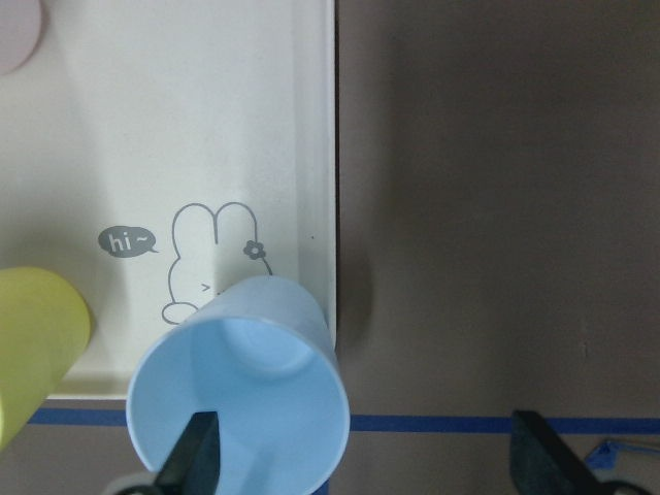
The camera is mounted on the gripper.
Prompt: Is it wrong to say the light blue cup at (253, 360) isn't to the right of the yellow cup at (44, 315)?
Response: Yes.

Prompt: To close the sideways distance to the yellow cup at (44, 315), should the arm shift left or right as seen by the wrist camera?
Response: Left.

